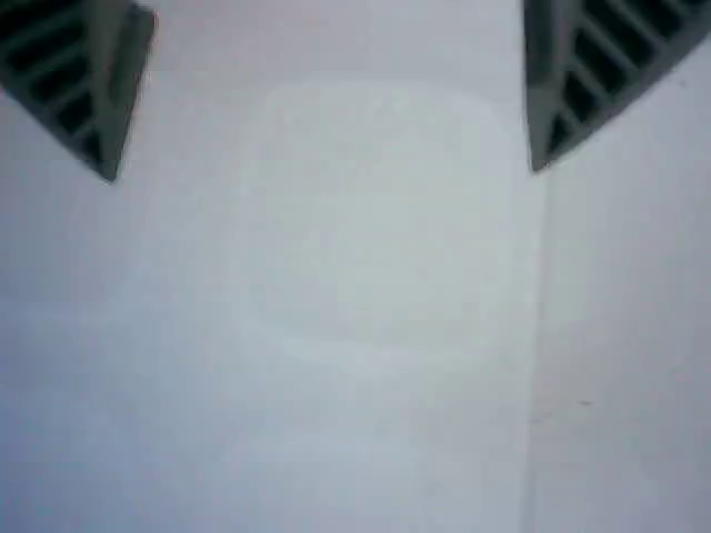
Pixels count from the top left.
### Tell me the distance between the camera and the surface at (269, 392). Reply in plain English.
The surface at (269, 392) has a depth from the camera of 20.7 cm.

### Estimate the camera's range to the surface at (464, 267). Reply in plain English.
The estimated depth of the surface at (464, 267) from the camera is 20.7 cm.

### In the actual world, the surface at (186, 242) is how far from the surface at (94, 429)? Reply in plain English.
The distance separating the surface at (186, 242) and the surface at (94, 429) is roughly 8.5 cm.

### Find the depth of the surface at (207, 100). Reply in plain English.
The picture puts the surface at (207, 100) at a depth of 19.9 cm.

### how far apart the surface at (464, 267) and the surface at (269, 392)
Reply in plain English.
Straight-line distance, the surface at (464, 267) to the surface at (269, 392): 9.5 cm.

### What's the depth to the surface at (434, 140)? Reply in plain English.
The surface at (434, 140) has a depth from the camera of 20.3 cm.

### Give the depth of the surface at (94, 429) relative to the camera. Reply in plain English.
The surface at (94, 429) lies at roughly 20.6 cm from the camera.

